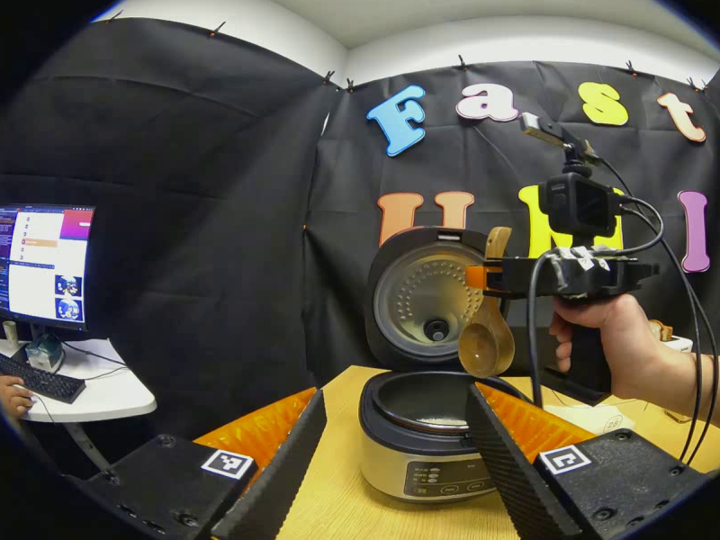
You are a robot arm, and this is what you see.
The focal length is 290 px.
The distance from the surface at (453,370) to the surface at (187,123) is 102.7 centimeters.
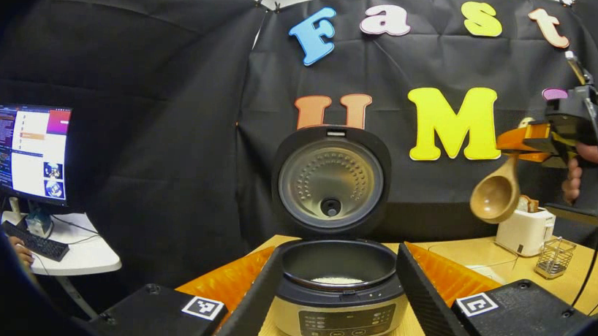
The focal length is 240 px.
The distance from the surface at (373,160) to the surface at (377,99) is 49.7 centimeters.
